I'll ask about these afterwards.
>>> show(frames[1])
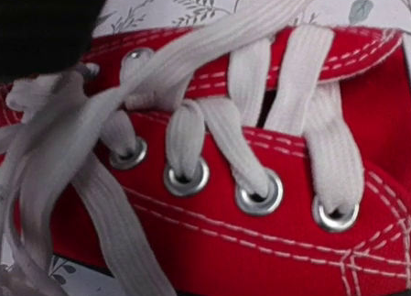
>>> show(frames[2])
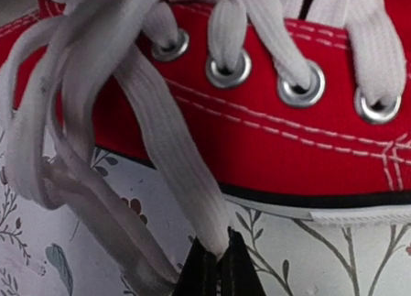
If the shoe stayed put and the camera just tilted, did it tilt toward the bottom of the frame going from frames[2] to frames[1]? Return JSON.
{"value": "no"}

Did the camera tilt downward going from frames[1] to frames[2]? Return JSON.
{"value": "yes"}

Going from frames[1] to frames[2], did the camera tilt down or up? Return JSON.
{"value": "down"}

